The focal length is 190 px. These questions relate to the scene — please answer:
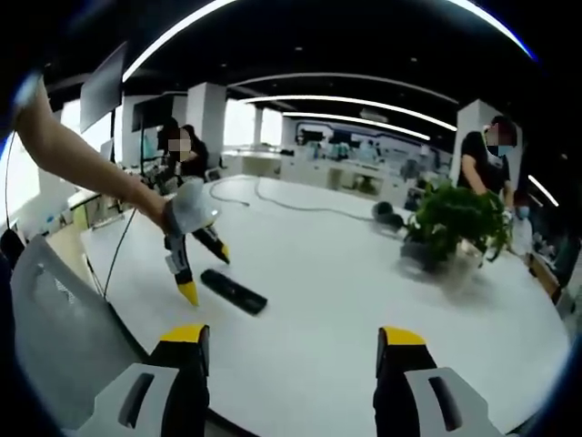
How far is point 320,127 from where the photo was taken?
13.464 ft

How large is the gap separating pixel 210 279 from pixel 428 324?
452mm

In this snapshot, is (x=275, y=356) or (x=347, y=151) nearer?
(x=275, y=356)

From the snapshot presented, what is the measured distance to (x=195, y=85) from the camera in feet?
8.230

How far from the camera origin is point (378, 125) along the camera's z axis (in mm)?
3667

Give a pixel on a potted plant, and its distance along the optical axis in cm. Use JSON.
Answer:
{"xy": [456, 218], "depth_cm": 36.8}

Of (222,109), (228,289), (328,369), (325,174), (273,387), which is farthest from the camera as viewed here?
(222,109)

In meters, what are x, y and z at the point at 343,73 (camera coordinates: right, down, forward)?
(0.893, -2.764, 2.379)

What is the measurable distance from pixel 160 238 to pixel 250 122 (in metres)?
4.571

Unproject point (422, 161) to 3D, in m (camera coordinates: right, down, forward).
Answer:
(2.850, -1.553, 3.267)

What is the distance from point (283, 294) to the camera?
1.160 feet

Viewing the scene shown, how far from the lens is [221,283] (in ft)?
1.119

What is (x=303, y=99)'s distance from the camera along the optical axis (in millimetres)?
3923

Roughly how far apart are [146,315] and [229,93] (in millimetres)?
4675

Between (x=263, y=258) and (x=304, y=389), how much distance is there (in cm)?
31.3

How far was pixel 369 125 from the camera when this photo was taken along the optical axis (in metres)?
3.736

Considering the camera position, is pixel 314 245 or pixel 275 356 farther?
pixel 314 245

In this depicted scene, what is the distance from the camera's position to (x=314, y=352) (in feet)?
0.803
